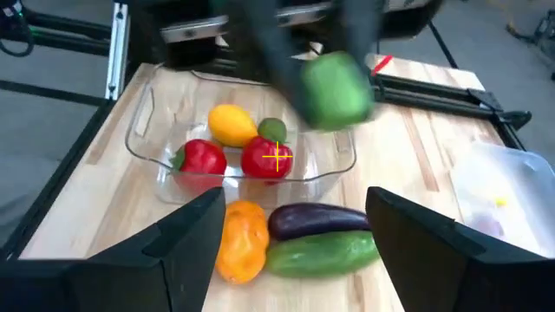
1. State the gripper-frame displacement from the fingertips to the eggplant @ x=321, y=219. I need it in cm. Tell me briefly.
That's 4.5 centimetres right, 14.3 centimetres down and 20.2 centimetres forward.
